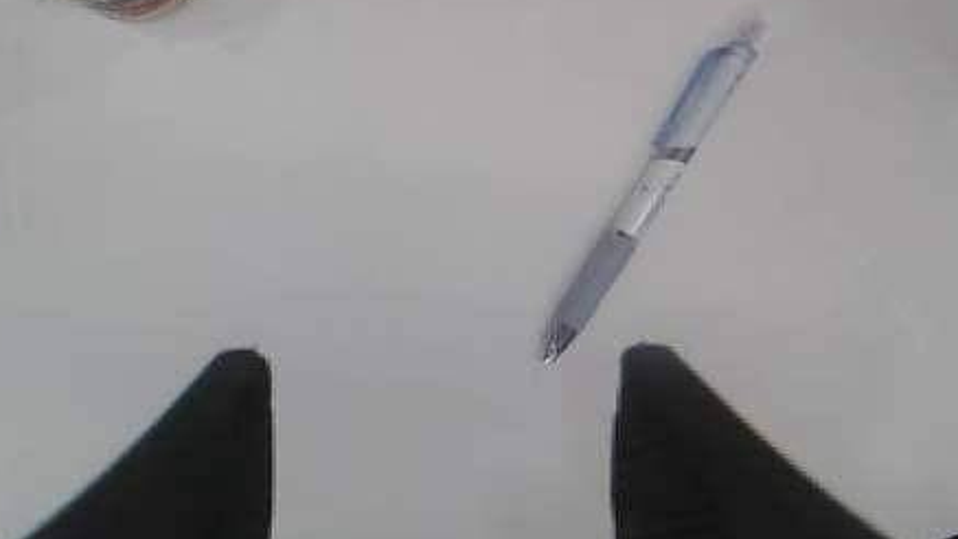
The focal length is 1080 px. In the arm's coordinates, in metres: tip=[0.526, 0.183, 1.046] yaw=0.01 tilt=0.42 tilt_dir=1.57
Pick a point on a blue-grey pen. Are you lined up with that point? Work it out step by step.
Blue-grey pen: pixel (724, 66)
Where the gripper would land: (427, 266)
Error right in the image ≈ 0.109 m
Error up in the image ≈ 0.075 m
Image right, in the arm's axes = (cos(yaw), sin(yaw)) = (cos(0.01), sin(0.01)) = (1.000, 0.010)
Image up, in the arm's axes = (-sin(yaw), cos(yaw)) = (-0.010, 1.000)
Move = error right * image right + error up * image up = 0.109 * (1.000, 0.010) + 0.075 * (-0.010, 1.000) = (0.108, 0.076) m
Goal = tip + move = (0.526, 0.183) + (0.108, 0.076) = (0.634, 0.259) m
Distance to move = sqrt(0.108^2 + 0.076^2) = 0.132 m
Lined up (within 0.02 m)? 0.132 >= 0.02, so no
